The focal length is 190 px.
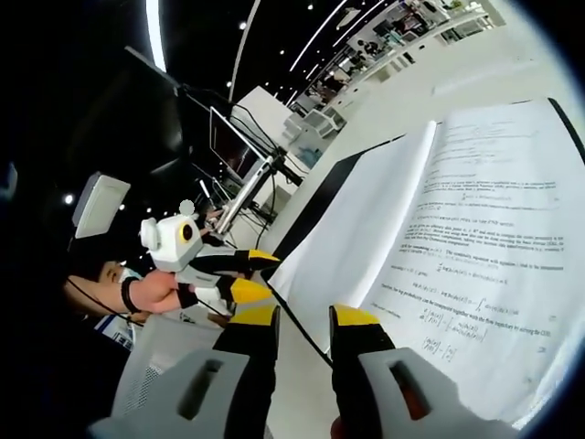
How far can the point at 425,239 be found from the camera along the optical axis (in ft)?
0.407

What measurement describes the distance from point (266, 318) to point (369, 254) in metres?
0.118

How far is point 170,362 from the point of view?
0.179 metres

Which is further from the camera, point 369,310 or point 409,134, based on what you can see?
point 409,134

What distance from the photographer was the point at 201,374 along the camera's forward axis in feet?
0.134

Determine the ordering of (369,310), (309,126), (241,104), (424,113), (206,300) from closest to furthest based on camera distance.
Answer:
(369,310) → (206,300) → (424,113) → (309,126) → (241,104)

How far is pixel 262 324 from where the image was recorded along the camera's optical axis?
81 mm

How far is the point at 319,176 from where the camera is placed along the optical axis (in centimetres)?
49.9

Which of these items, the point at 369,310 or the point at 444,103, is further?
the point at 444,103

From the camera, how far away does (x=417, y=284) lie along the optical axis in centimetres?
10.9

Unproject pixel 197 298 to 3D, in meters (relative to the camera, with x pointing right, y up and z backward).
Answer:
(-0.144, -0.105, -0.228)

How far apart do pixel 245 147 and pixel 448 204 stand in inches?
21.13

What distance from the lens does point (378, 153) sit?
0.968 feet

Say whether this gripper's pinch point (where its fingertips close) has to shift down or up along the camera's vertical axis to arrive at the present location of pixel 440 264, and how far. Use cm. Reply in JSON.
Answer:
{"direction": "up", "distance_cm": 3.4}

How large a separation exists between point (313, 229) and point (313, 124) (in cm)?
331.5

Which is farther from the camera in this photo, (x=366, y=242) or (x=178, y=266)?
(x=178, y=266)

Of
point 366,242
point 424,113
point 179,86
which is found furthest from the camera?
point 179,86

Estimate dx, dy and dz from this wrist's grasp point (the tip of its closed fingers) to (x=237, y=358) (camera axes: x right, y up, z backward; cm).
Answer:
(-2.6, 1.5, 7.3)

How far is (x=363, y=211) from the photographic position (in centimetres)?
22.7

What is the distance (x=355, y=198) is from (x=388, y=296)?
170 mm

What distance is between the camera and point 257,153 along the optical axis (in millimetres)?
511

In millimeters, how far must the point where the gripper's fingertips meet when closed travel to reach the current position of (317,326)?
52

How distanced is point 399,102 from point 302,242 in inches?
16.75

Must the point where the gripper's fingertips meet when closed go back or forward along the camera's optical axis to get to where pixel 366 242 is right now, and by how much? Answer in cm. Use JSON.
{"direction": "forward", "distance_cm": 6.0}

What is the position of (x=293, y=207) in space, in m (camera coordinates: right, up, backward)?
(-0.018, 0.043, -0.510)

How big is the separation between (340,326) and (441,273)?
0.075 m

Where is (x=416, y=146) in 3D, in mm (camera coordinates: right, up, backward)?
(148, 98, -200)
